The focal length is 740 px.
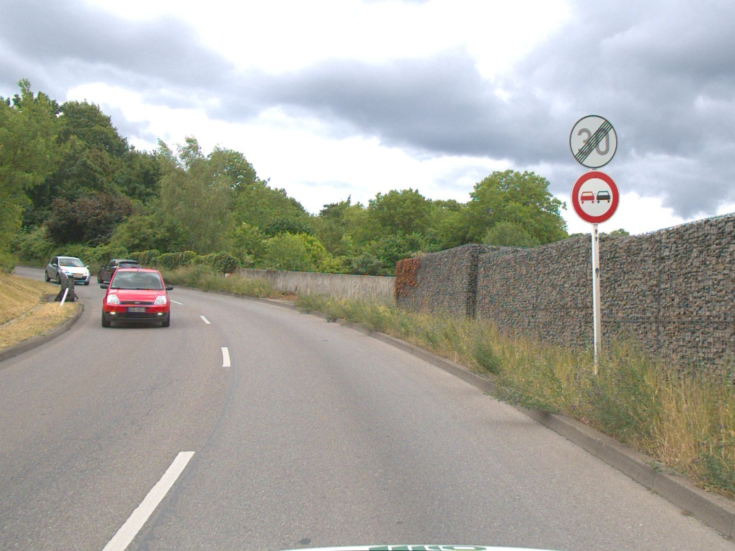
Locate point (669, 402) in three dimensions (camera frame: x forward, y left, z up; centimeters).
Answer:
(603, -249, -100)

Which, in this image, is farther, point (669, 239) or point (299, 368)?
point (299, 368)

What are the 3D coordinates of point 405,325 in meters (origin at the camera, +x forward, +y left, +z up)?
(16.38, -0.85, -1.06)

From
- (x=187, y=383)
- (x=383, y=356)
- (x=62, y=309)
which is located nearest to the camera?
(x=187, y=383)

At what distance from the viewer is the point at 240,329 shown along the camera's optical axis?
1938cm

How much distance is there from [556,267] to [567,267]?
416 mm

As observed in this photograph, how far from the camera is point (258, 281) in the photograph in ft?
115

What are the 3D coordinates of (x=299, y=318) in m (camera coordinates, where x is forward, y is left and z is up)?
(23.84, 2.17, -1.31)

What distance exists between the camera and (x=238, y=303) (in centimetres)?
3132

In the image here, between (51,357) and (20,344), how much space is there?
1.24 metres

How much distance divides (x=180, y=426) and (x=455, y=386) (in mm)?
4035

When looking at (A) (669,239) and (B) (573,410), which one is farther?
(A) (669,239)

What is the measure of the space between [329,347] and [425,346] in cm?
221

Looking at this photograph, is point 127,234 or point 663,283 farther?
point 127,234

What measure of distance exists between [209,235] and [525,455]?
5554cm

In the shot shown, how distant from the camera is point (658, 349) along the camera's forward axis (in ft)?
27.9

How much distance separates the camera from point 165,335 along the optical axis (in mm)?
17591

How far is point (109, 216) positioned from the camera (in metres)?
61.4

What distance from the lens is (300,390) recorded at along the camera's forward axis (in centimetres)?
982

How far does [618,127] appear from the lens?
27.8 feet

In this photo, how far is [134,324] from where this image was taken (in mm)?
20255

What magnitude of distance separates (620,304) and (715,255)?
198 centimetres

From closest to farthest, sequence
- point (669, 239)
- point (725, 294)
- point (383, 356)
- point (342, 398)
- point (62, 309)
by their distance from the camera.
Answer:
point (725, 294) < point (669, 239) < point (342, 398) < point (383, 356) < point (62, 309)
